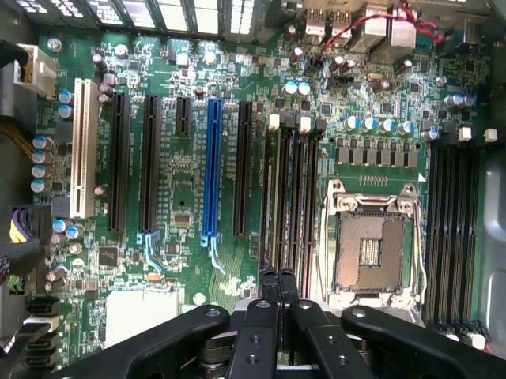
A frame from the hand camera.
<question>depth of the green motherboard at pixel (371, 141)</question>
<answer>22.5 centimetres</answer>
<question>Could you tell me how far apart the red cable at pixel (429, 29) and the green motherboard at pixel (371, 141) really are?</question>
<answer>8.7 centimetres</answer>
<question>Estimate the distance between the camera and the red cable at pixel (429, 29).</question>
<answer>21.7 centimetres</answer>
